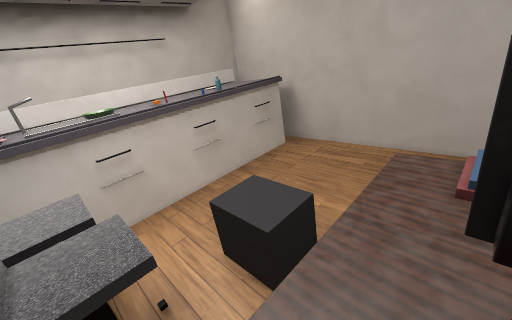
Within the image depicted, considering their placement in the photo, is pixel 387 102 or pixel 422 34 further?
pixel 387 102

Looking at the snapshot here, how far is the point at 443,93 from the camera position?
2083 millimetres

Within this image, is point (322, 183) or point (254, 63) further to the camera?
point (254, 63)

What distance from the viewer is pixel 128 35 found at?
2654 mm

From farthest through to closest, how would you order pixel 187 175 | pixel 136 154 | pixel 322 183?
1. pixel 187 175
2. pixel 322 183
3. pixel 136 154

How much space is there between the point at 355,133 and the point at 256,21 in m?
2.042

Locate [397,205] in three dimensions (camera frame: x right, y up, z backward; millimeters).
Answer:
(367, -118, -596)

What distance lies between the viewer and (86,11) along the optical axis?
2.361 metres

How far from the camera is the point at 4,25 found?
199.9cm

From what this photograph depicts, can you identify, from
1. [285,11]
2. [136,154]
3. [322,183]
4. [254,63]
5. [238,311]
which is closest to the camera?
[238,311]

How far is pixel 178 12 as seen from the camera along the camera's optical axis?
2.999 metres

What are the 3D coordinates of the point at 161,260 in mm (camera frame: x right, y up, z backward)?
(-648, -689, -1575)

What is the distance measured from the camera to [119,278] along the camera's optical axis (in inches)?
31.82

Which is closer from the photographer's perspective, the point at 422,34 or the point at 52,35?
the point at 422,34

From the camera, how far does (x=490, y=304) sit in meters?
0.353

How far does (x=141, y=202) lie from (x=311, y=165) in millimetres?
1726

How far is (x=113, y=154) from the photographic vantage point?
1.825m

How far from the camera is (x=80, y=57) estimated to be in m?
2.389

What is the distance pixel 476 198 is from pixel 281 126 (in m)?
3.006

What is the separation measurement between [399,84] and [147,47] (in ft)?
9.449

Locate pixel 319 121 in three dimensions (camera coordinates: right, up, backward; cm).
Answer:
(85.8, 52.0, -310.2)

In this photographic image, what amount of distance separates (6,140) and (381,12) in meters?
3.346

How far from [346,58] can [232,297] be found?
2.548 metres
